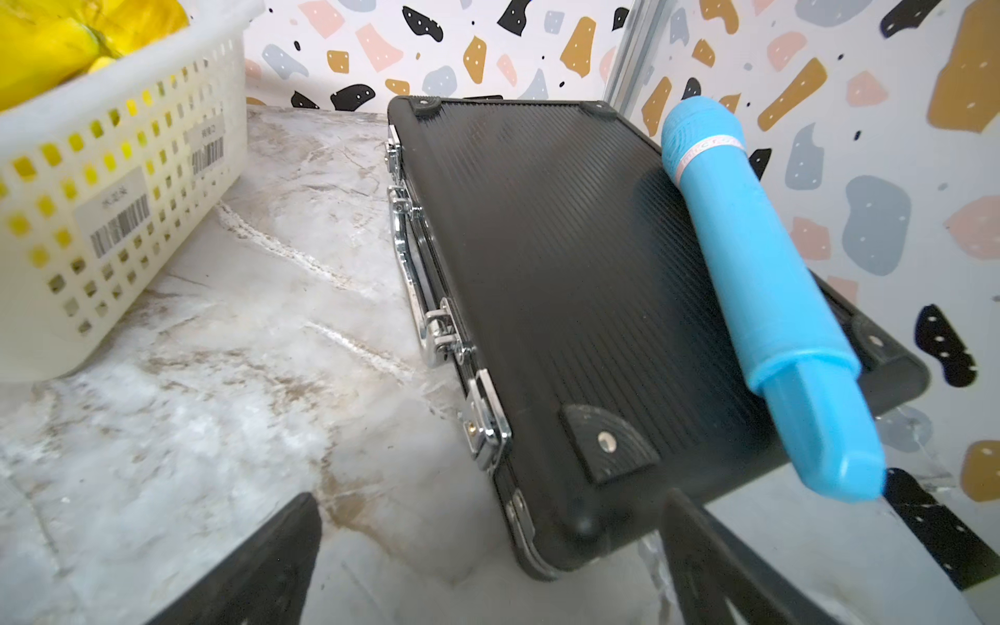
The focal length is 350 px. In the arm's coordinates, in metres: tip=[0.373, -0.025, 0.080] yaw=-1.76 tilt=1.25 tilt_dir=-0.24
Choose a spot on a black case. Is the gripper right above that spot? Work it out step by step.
Black case: pixel (550, 259)
Spot straight below the gripper: (471, 564)
Gap right in the picture: about 0.026 m
Gap up in the picture: about 0.105 m
Picture right, in the arm's axes = (cos(yaw), sin(yaw)) = (cos(-1.76), sin(-1.76)) = (-0.188, -0.982)
Picture up, in the arm's axes = (-sin(yaw), cos(yaw)) = (0.982, -0.188)
Move = gap right * picture right + gap up * picture up = 0.026 * (-0.188, -0.982) + 0.105 * (0.982, -0.188) = (0.098, -0.045) m
Target = tip + move = (0.373, -0.025) + (0.098, -0.045) = (0.471, -0.070) m
Distance to move = sqrt(0.098^2 + (-0.045)^2) = 0.108 m
Lined up (within 0.02 m)? 0.108 >= 0.02, so no
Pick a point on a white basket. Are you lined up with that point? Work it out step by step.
White basket: pixel (105, 146)
Spot straight below the gripper: (471, 564)
Gap right in the picture: about -0.160 m
Gap up in the picture: about 0.108 m
Picture right, in the arm's axes = (cos(yaw), sin(yaw)) = (cos(-1.76), sin(-1.76)) = (-0.188, -0.982)
Picture up, in the arm's axes = (-sin(yaw), cos(yaw)) = (0.982, -0.188)
Move = gap right * picture right + gap up * picture up = -0.160 * (-0.188, -0.982) + 0.108 * (0.982, -0.188) = (0.136, 0.137) m
Target = tip + move = (0.373, -0.025) + (0.136, 0.137) = (0.509, 0.112) m
Distance to move = sqrt(0.136^2 + 0.137^2) = 0.193 m
Lined up (within 0.02 m)? 0.193 >= 0.02, so no
